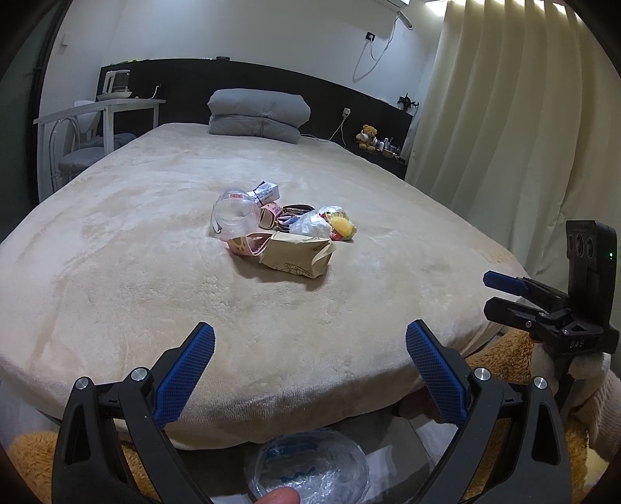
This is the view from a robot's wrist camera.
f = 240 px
3.8 in: is the spot at pixel column 448, row 402 farther than that from the camera? No
6 in: is the spot at pixel column 328, row 232 farther than that from the camera? Yes
14 in: is the spot at pixel column 222, row 368 farther than that from the camera? No
20 in: is the spot at pixel column 363, row 369 farther than that from the camera? No
4 in: is the spot at pixel column 289, row 416 farther than that from the camera? Yes
5.1 in: is the spot at pixel column 278, row 424 farther than that from the camera? Yes
Please tell me the depth of the spot at pixel column 403, row 65 as seen from the camera. (in inches) Roughly is fine. Digits only. 69
Give the 3D distance separating the spot at pixel column 448, row 402 and the spot at pixel column 403, row 65. (in inches) Roughly is fine. Digits only. 111
